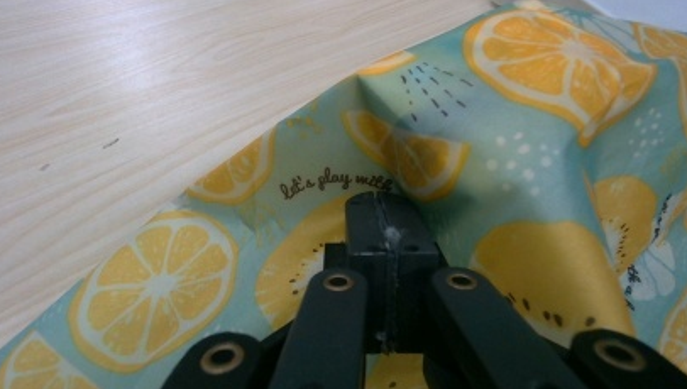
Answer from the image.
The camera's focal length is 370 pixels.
Q: Guess how far the cloth at x=532, y=163 is from the lens. Report lengths in centimeters. A rough figure will do.
A: roughly 8cm
Q: depth from camera for the spot at pixel x=104, y=34
Report lengths in centimeters. A rough figure will do.
A: roughly 25cm
Q: Work out how far the spot at pixel x=393, y=235 is from the camera's viewpoint. Report lengths in centimeters. A rough figure will do.
A: roughly 9cm
Q: Could you estimate how far the spot at pixel x=136, y=305 is from the camera (centimeters)? A rough figure will do.
A: roughly 15cm
Q: Can you tell how far the spot at pixel x=21, y=49 is from the camera (centimeters)? A rough figure will do.
A: roughly 24cm
Q: Now determine: the spot at pixel x=203, y=276 or the spot at pixel x=93, y=92, which is farther from the camera?
A: the spot at pixel x=93, y=92
